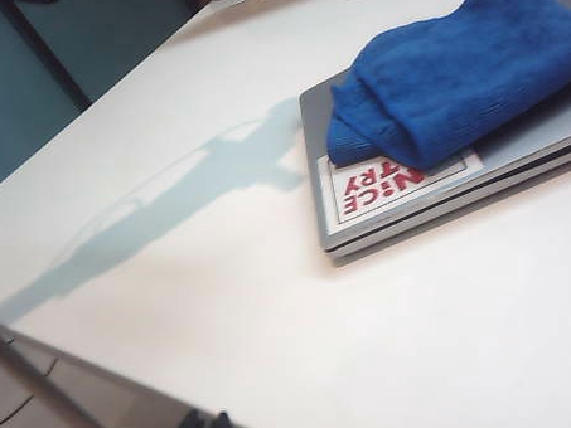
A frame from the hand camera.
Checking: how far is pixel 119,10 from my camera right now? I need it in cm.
339.7 cm.
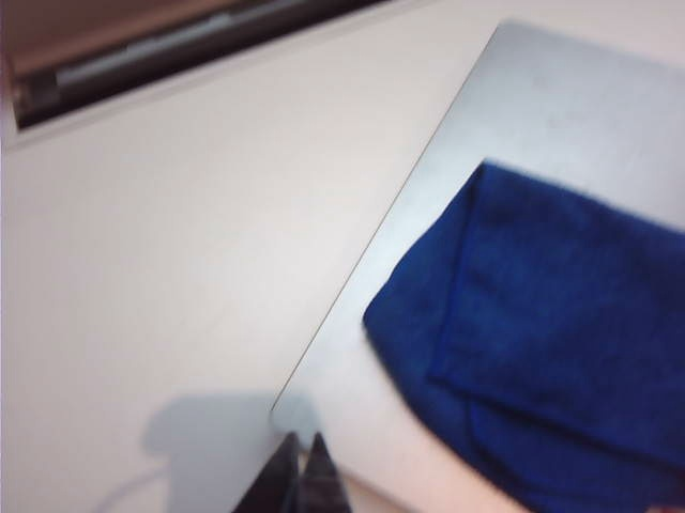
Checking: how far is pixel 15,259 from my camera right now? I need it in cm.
32.6 cm.
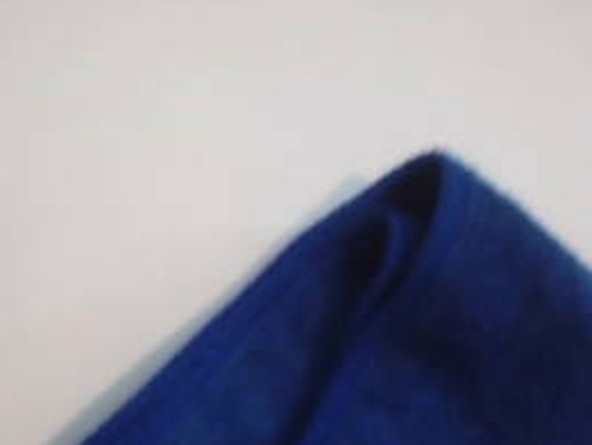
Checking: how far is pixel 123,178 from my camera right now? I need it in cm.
19.6 cm.
